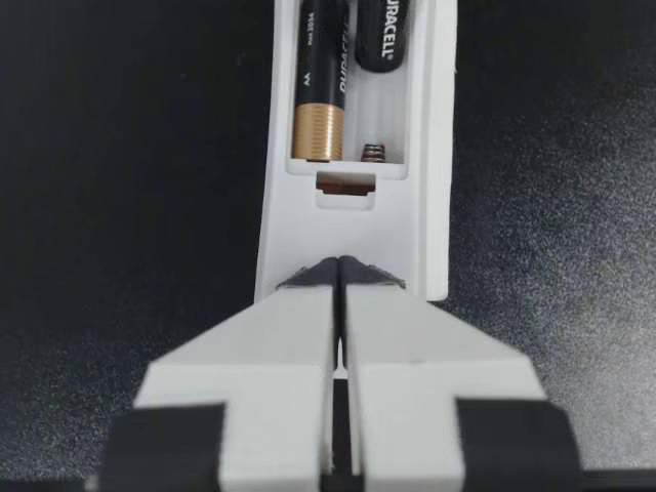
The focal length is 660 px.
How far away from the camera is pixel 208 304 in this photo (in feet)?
0.606

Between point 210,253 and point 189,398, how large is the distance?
0.416 feet

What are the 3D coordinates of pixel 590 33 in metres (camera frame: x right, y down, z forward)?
(0.071, -0.062, 0.192)

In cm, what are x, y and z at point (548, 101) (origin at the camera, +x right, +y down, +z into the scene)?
(5.8, -4.1, 18.9)

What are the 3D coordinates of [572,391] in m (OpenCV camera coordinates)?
(0.062, 0.041, 0.182)

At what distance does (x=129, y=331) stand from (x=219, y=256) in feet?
0.108

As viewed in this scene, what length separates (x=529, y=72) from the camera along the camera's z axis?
19.0 centimetres

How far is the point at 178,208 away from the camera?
0.615 ft

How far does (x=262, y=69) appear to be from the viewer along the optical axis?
0.191 metres

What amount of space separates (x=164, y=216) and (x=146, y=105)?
33mm

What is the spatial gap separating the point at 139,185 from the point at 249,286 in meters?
0.043

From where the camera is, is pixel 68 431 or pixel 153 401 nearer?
pixel 153 401

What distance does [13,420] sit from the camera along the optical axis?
0.183 meters

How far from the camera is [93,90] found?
19.1 centimetres

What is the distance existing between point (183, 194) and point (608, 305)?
0.409 ft

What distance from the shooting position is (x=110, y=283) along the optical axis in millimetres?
186

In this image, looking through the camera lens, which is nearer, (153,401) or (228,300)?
(153,401)

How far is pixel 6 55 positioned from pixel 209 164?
7.0 centimetres

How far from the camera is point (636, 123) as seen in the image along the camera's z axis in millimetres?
189

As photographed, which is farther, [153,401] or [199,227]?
[199,227]

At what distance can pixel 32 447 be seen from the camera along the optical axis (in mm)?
183
